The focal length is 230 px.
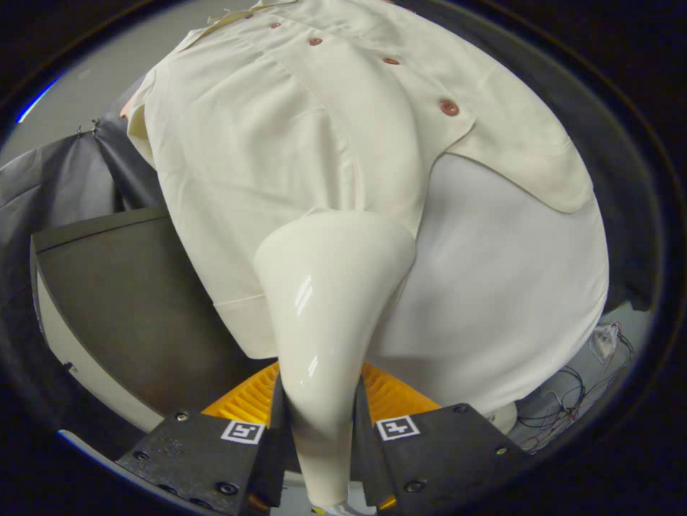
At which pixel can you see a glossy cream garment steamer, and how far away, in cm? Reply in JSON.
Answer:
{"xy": [328, 314], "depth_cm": 11.1}

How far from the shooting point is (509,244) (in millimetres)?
138

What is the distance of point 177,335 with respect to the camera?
145mm

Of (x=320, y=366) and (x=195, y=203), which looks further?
(x=195, y=203)

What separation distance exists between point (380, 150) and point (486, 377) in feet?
0.71

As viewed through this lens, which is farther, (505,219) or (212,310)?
(212,310)

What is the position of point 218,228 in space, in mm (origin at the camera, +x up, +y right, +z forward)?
(29, -100, 168)

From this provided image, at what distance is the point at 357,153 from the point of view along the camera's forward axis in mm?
148

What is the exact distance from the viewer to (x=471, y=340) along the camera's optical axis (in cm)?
14.7

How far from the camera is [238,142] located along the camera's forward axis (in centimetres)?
15.2

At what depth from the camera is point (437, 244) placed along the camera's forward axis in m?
0.15

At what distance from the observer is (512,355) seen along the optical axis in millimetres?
137

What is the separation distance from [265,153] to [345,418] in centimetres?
20.2

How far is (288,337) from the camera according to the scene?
112 millimetres

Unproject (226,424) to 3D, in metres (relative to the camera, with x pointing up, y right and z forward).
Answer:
(-0.068, -0.040, 0.055)

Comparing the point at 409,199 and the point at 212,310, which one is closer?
the point at 409,199

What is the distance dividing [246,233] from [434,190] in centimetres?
14.2

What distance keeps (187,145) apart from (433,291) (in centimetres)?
24.8

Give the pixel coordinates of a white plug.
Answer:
[604, 340]

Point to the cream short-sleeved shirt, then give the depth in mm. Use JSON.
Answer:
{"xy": [259, 144], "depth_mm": 153}

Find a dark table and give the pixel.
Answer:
[139, 301]
